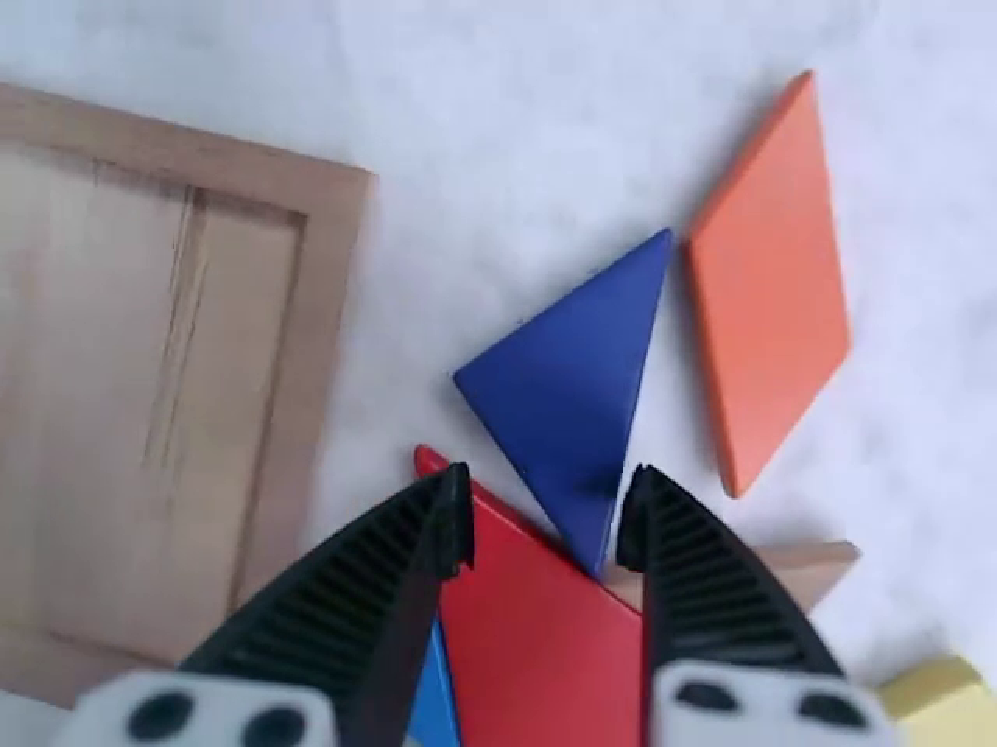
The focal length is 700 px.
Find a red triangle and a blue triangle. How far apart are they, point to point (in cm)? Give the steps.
Red triangle: at (541, 641), depth ≈ 13.6 cm
Blue triangle: at (552, 392), depth ≈ 12.5 cm
Gap across the image ≈ 4.9 cm
Depth gap = 13.6 − 12.5 = 1.1 cm
Distance = √(gap across the image² + depth gap²) = √(4.9² + 1.1²) = 5.0 cm
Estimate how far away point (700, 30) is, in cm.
12.1
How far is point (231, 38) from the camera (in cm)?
12.7
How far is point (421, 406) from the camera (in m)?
0.14
